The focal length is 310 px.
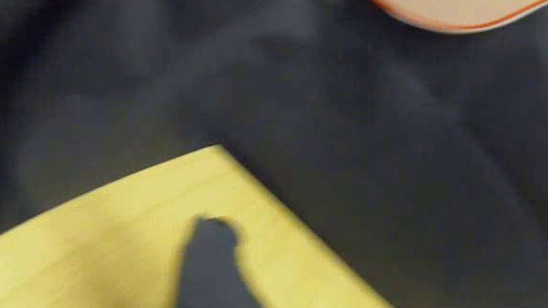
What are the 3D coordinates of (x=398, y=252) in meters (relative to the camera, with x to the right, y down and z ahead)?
(0.208, 0.179, 0.447)

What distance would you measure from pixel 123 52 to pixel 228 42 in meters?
0.21

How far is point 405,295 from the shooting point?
44.7cm

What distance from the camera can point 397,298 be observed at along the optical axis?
454 mm

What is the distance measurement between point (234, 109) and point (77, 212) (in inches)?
13.27

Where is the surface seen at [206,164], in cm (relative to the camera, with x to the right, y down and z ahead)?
(-12.9, 1.9, 57.0)

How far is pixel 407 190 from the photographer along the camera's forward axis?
424 millimetres

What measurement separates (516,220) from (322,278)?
33.6 cm

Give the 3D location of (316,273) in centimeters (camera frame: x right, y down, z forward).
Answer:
(7.0, 22.7, 47.0)

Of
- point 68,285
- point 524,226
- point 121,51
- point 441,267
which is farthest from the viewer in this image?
point 121,51

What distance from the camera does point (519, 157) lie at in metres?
0.32

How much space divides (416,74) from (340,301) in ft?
1.39

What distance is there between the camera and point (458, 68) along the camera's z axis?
34.6 centimetres

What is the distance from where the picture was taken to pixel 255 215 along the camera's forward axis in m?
0.52

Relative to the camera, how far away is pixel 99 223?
0.33 m

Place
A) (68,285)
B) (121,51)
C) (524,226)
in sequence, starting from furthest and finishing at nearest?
(121,51)
(524,226)
(68,285)

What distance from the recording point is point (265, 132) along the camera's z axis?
538 mm

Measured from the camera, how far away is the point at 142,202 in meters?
0.41

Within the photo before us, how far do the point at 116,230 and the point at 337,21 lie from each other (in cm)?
46.2

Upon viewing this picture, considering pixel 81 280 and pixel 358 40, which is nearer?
pixel 81 280

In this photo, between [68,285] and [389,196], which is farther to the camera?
[389,196]

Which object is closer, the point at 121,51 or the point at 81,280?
the point at 81,280

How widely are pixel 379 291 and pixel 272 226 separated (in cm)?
24.1
